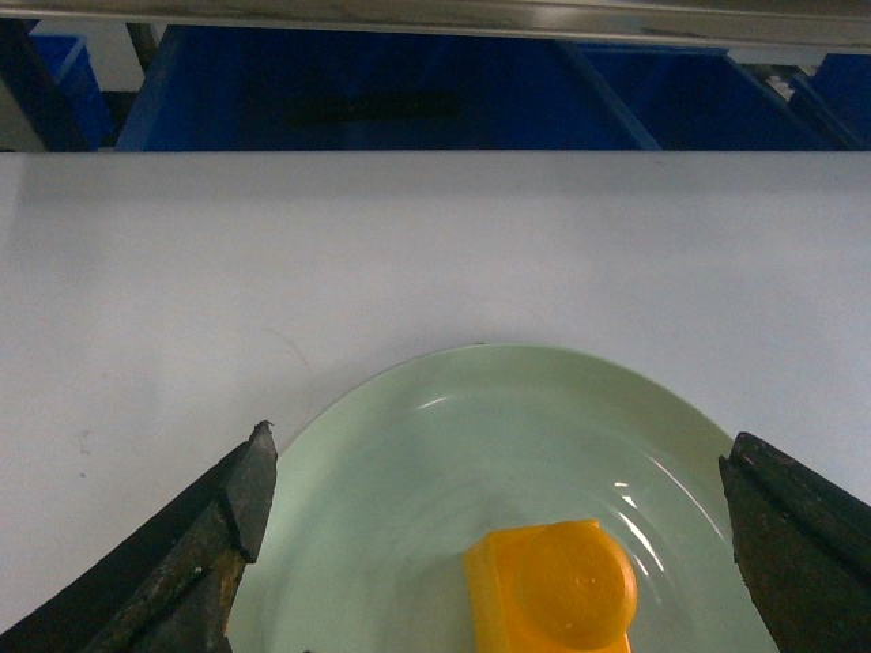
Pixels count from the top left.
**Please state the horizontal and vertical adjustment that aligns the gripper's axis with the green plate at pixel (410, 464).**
left by 2.0 cm, then down by 5.6 cm

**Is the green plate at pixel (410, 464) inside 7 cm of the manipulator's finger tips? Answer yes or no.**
no

